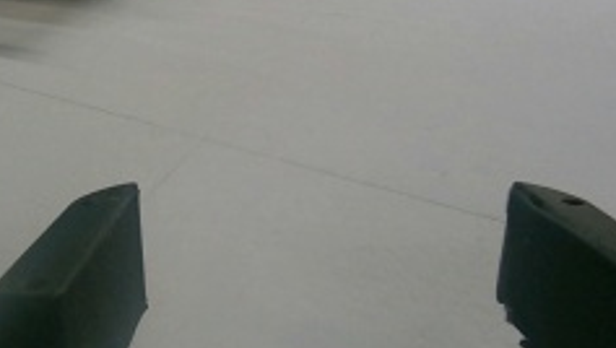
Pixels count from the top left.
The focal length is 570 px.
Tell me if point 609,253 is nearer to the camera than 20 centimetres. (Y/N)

Y

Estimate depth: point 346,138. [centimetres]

Maybe 21.6 centimetres.

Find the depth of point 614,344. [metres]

Close to 0.076 metres.

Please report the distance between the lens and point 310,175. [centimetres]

The camera is 20.2 centimetres from point 310,175.

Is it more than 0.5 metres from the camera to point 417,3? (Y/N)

N

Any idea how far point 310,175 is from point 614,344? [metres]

roughly 0.134 metres

